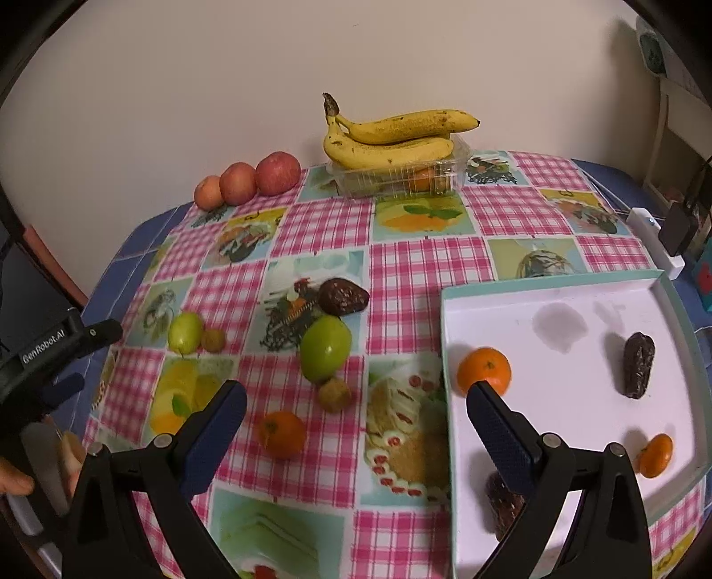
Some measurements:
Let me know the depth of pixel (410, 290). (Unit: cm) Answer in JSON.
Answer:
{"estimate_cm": 24.5}
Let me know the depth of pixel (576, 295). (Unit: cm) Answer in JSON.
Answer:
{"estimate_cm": 19.4}
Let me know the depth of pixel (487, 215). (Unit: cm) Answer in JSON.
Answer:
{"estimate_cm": 27.4}
